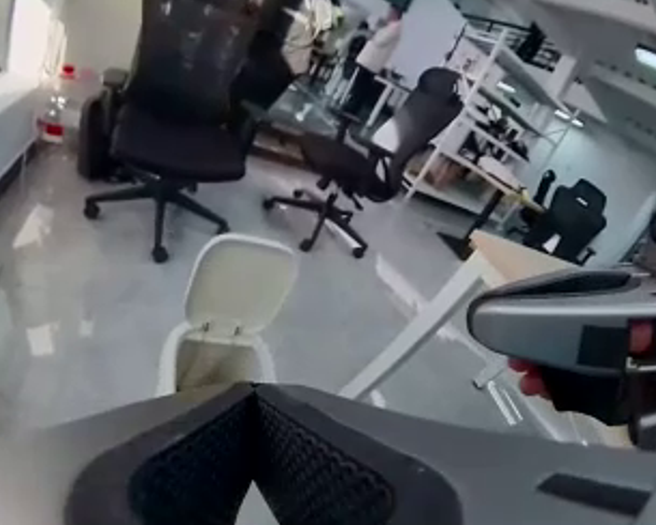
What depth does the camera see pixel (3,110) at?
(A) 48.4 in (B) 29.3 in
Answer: B
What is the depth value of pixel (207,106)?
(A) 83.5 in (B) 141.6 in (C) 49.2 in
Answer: C
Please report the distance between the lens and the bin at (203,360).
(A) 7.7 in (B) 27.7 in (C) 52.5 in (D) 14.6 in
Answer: B
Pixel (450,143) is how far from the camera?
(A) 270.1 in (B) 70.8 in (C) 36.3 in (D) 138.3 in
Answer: D
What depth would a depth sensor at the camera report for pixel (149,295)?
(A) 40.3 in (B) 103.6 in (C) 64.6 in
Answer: A
